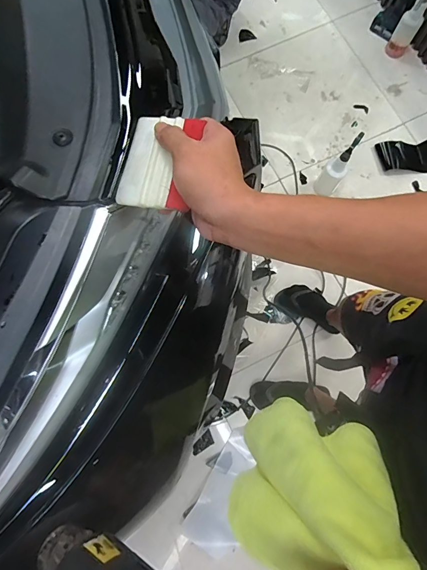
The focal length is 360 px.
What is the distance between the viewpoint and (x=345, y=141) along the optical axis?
1495 millimetres

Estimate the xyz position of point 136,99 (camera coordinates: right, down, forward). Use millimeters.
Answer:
(-81, -197, 369)

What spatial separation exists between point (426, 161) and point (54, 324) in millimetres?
1628

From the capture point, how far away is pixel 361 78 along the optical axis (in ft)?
5.07

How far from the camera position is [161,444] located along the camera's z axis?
476mm

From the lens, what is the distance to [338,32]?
161.1cm

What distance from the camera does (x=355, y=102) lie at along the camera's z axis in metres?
1.52

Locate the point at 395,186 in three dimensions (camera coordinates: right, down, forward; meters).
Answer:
(0.742, -0.402, 1.437)

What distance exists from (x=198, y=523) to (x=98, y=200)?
3.970ft

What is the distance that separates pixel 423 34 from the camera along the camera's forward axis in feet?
4.81

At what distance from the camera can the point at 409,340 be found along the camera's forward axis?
1.540 ft

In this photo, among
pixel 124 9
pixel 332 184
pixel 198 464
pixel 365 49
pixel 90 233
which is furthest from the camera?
pixel 365 49

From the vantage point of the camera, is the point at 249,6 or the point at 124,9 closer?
the point at 124,9

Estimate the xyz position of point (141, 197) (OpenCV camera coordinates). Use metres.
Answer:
(-0.067, -0.082, 0.331)

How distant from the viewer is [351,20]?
1606 millimetres

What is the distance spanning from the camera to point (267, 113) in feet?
4.96

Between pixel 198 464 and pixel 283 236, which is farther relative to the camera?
pixel 198 464

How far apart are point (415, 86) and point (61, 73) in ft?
5.68

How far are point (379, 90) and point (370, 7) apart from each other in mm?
440

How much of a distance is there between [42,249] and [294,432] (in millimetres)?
297

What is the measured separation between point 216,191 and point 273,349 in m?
1.10

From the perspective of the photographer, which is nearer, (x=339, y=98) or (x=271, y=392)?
(x=271, y=392)

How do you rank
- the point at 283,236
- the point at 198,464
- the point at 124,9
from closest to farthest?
the point at 283,236, the point at 124,9, the point at 198,464
